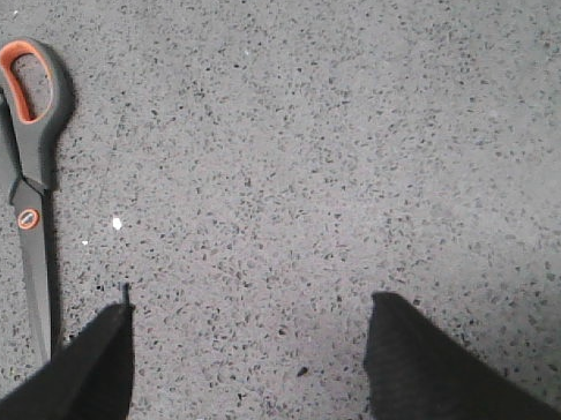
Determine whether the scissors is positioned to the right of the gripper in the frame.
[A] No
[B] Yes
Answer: [A]
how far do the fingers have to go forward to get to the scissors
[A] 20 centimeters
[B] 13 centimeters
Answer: [A]
